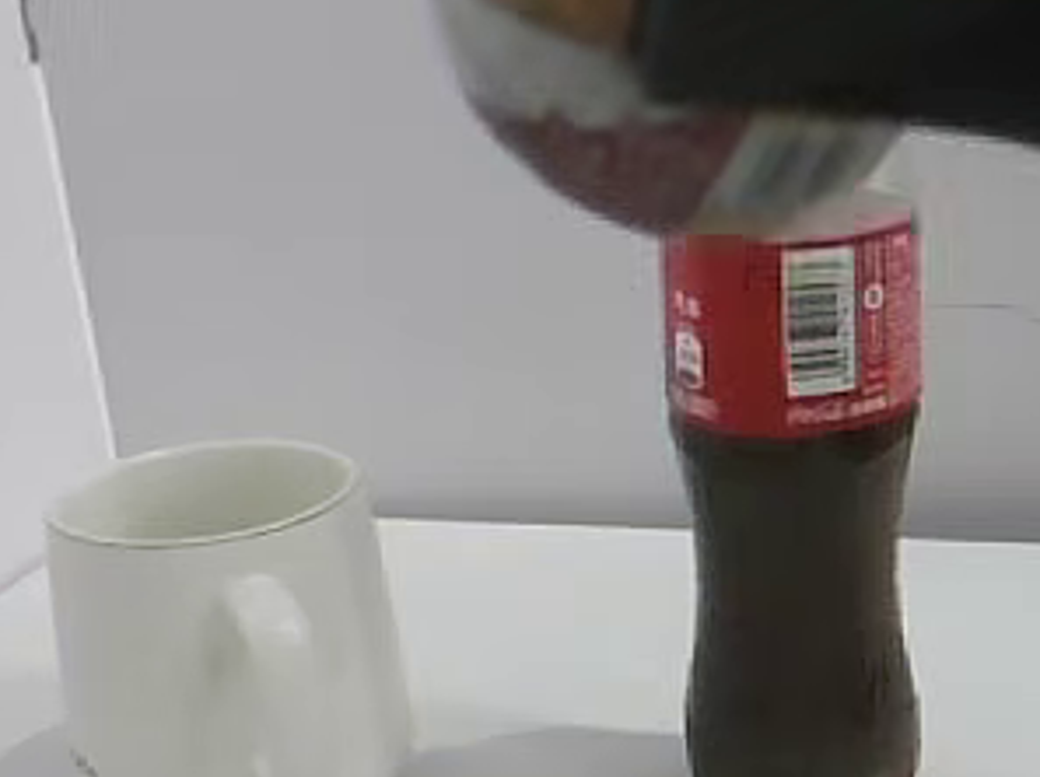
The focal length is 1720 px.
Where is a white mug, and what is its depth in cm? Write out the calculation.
Location: (239, 726)
Endpoints: (63, 675), (392, 624)
Span in the image = √((392 − 63)² + (675 − 624)²) = 333 px
True span ≈ 8.5 cm
Distance = focal length × true span ÷ span in the image = 1720 × 8.5 ÷ 333 = 43.9 cm
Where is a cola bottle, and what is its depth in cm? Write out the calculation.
Location: (793, 323)
Endpoints: (695, 521), (898, 521)
Span in the image = 898 − 695 = 203 px
True span ≈ 5.1 cm
Distance = focal length × true span ÷ span in the image = 1720 × 5.1 ÷ 203 = 43.2 cm
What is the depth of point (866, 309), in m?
0.398
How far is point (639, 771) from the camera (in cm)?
49.2
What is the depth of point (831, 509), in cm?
41.5
